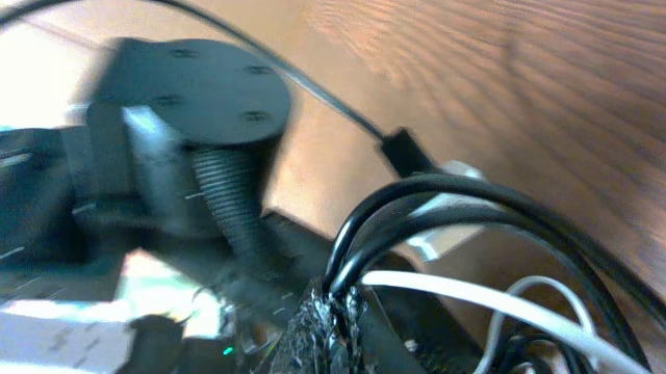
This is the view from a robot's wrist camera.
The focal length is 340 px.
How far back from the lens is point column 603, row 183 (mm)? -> I'd estimate 173 millimeters.
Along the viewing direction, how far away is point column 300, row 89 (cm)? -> 60.8 centimeters from the camera.
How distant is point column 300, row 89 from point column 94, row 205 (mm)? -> Just about 518 millimeters.
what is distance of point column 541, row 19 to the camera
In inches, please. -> About 9.1 inches.
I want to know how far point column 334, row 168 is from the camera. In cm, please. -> Around 41.7 centimeters.
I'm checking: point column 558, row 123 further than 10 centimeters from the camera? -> yep
